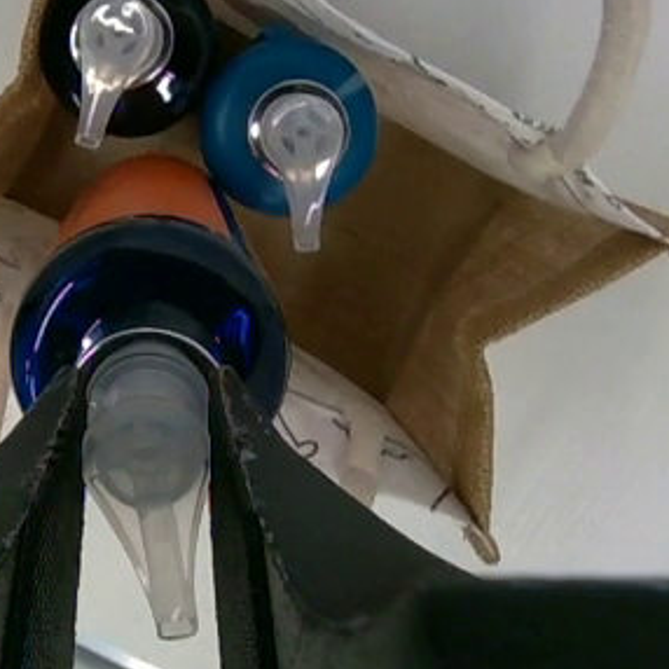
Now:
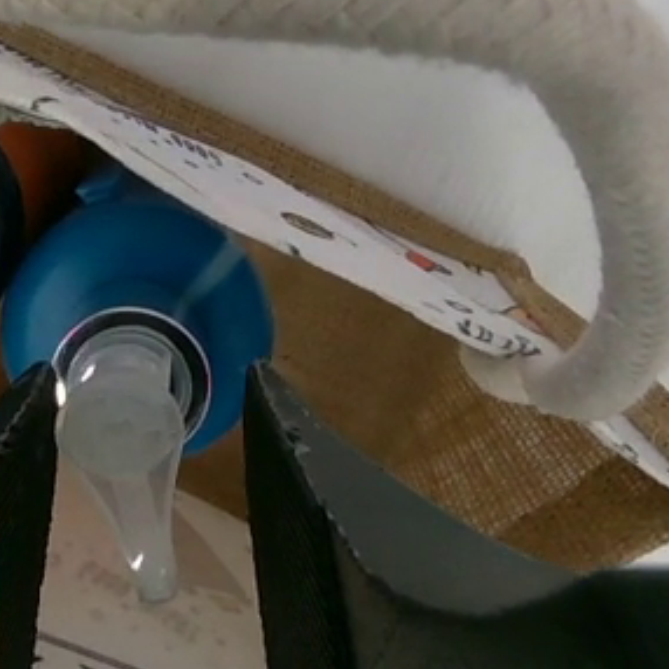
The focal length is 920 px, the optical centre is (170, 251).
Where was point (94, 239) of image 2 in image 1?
[284, 56]
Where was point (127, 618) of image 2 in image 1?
hidden
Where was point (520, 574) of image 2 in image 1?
on the gripper
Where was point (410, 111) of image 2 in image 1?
[462, 52]
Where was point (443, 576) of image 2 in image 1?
on the gripper
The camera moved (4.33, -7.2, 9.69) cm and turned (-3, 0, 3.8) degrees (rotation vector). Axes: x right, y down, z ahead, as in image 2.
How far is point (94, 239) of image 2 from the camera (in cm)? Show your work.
Match in image 1: (284, 56)
Lens distortion: small
Corrected for the turn = (284, 56) rotated by (3, 0, -3.8) degrees = (271, -2)
Shift in y = -2 - 239 = -241 px
Pixels from centre = -2 - 251 = -253 px
Depth = (focal length × move down - pixels from centre × move ahead) / shift = (920 × (-7.2) - (-253) × 9.69) / (-241) = (-6624 - (-2451.57)) / (-241) = -4172.43 / (-241) = 17.3 cm
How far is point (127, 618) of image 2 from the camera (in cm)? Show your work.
Match in image 1: hidden, so can't triangulate
Depth by eye ≈ 22.0 cm
